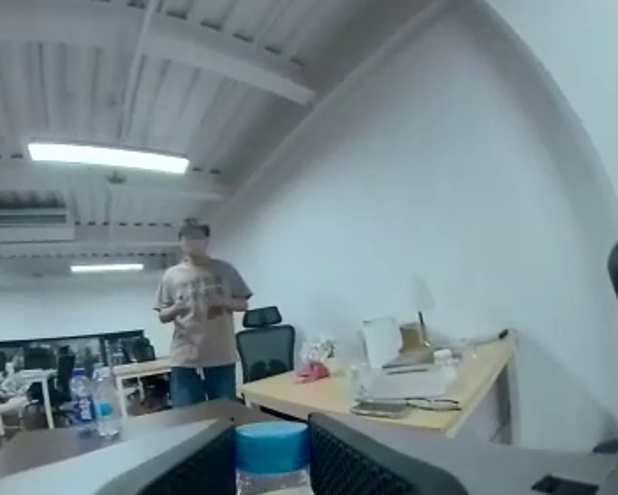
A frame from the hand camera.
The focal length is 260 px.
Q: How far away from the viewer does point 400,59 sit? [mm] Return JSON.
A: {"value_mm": 1707}
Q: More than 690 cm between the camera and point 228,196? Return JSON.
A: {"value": false}
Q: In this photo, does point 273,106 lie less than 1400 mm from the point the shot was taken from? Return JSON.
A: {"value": false}
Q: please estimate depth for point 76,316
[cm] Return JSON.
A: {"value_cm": 330.5}
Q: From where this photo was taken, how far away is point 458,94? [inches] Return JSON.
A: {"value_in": 56.5}
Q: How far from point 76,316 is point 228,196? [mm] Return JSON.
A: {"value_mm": 3264}
